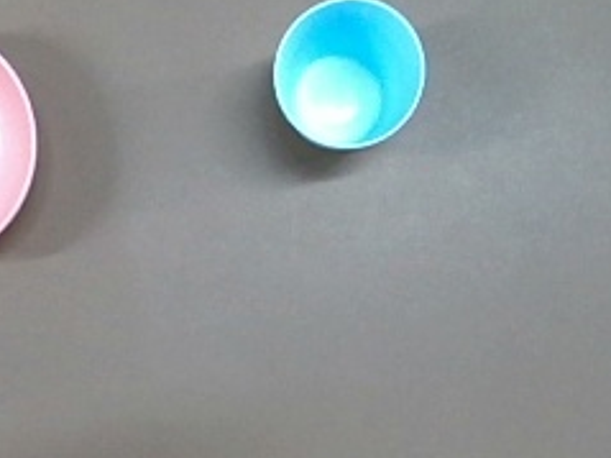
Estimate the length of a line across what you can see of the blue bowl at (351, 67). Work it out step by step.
Physical size ≈ 8.4 cm
Edges: (295, 126), (403, 18)
Apparent size = √((403 − 295)² + (126 − 18)²) = 153 px
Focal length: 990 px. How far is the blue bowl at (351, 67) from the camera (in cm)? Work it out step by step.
Depth = focal length × physical size / apparent size = 990 × 8.4 / 153 = 54.4 cm
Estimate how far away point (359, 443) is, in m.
0.599
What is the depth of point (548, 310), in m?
0.583
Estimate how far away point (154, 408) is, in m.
0.607
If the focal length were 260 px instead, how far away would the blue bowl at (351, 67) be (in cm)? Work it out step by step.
Depth = focal length × physical size / apparent size = 260 × 8.4 / 153 = 14.3 cm
